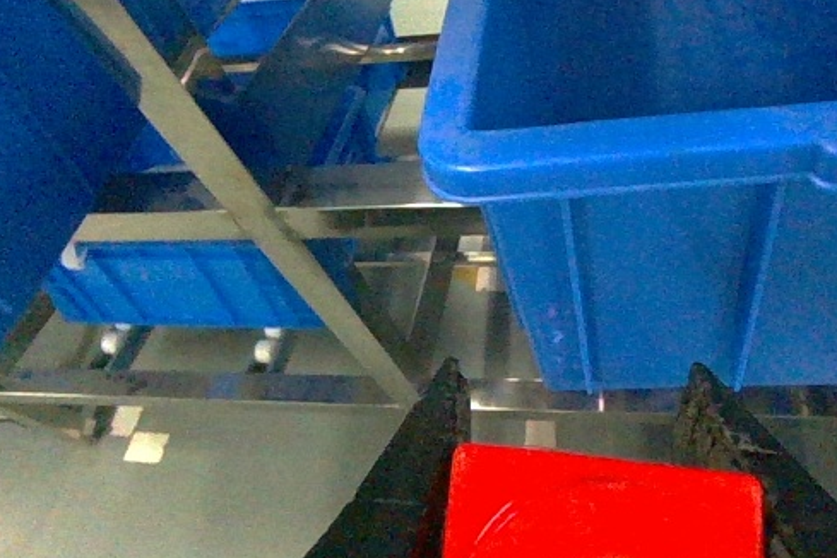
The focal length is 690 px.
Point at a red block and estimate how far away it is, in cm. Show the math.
Position in the image: (557, 536)
Edge pixels: (445, 533), (762, 533)
Size in pixels = 762 − 445 = 317 px
Actual size ≈ 3.0 cm
Distance = focal length × actual size ÷ size in pixels = 690 × 3.0 ÷ 317 = 6.5 cm
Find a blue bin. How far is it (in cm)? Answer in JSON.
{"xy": [812, 31], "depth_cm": 51.7}
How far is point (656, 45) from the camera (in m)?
0.535
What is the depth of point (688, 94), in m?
0.492
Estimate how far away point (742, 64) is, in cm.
50.5
